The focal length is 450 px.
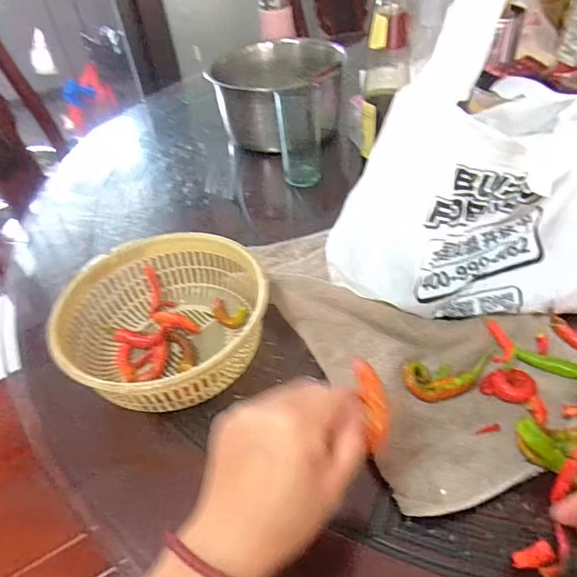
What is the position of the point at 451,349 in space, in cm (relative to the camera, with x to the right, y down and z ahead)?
(14.5, 5.4, 40.6)

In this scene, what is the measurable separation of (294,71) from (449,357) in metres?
0.60

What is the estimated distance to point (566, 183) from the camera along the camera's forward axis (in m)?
0.42

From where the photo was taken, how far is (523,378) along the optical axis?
14.65 inches

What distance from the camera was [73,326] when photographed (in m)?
0.44

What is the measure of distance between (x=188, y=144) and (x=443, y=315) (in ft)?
1.91

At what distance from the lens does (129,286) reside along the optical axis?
0.50 meters

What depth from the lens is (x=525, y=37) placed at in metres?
0.80

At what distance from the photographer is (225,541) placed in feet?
0.73

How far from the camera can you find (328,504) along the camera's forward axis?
9.27 inches

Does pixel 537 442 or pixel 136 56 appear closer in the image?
pixel 537 442

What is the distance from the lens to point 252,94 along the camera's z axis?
75.4 centimetres

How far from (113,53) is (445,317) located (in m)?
2.27

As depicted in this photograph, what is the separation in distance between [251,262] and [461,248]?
20.0 centimetres

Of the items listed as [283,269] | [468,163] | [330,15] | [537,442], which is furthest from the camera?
[330,15]

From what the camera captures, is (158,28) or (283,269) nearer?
(283,269)

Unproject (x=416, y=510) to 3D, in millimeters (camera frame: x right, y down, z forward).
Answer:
(93, 161, 330)

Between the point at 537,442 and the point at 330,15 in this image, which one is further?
the point at 330,15

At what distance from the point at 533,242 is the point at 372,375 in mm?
253

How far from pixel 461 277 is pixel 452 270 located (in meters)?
0.01

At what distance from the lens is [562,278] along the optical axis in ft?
1.38

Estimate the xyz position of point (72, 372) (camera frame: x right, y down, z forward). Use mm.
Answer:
(-171, 67, 360)

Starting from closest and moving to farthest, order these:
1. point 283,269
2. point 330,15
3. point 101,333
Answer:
point 101,333 → point 283,269 → point 330,15
